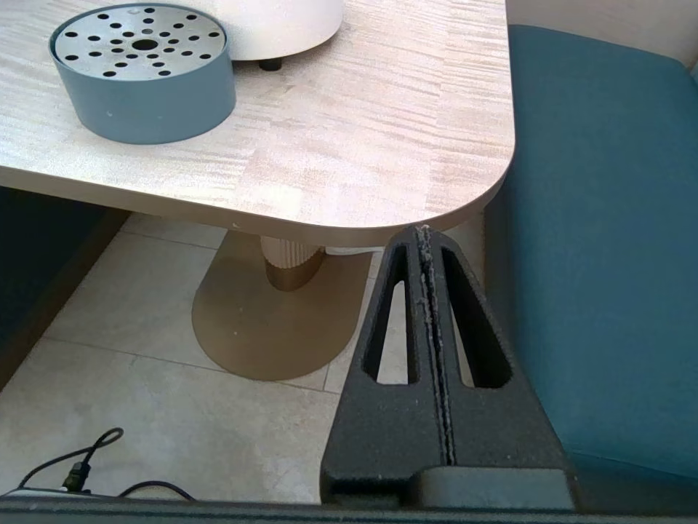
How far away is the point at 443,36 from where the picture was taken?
1.629 ft

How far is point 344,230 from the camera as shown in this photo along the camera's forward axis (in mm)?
305

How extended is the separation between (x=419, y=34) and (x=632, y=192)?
0.583 meters

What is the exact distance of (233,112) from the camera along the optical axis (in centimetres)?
38.1

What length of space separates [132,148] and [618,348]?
25.09 inches

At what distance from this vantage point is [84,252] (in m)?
1.096

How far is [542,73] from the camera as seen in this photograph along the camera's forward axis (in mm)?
1106

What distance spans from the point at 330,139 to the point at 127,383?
0.834 meters

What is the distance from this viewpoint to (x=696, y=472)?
1.778 feet

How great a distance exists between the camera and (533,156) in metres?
0.891

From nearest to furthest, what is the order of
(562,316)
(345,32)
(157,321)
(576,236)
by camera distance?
(345,32) → (562,316) → (576,236) → (157,321)

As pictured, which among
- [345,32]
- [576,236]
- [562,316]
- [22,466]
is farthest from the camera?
[22,466]

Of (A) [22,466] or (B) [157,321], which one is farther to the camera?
(B) [157,321]

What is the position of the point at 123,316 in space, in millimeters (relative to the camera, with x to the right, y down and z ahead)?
(-510, 123, 1080)

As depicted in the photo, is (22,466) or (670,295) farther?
(22,466)

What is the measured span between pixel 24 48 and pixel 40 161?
18.6 cm

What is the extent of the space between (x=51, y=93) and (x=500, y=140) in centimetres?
36.9

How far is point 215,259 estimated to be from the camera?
1.200 meters

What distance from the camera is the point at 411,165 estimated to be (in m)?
0.349

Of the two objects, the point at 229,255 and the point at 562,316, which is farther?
the point at 229,255

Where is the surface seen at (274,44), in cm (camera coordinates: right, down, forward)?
(-6.4, -18.5, 40.1)

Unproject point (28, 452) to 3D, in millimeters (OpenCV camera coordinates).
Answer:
(-598, 355, 892)

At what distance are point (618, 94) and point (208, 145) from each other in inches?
42.30
